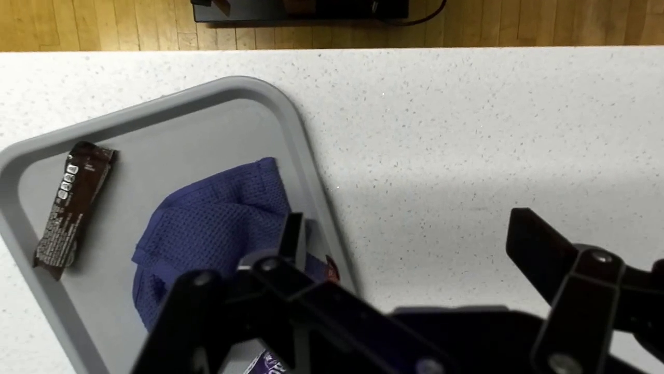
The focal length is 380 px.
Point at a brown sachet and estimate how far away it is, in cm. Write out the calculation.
Position in the image: (75, 208)
Edge pixels: (46, 267), (96, 145)
Size in the image = √((96 − 46)² + (267 − 145)²) = 132 px
Real size ≈ 12.5 cm
Depth = focal length × real size ÷ size in the image = 380 × 12.5 ÷ 132 = 36.0 cm
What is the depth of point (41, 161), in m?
0.363
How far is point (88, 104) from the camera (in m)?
0.355
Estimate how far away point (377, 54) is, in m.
0.358
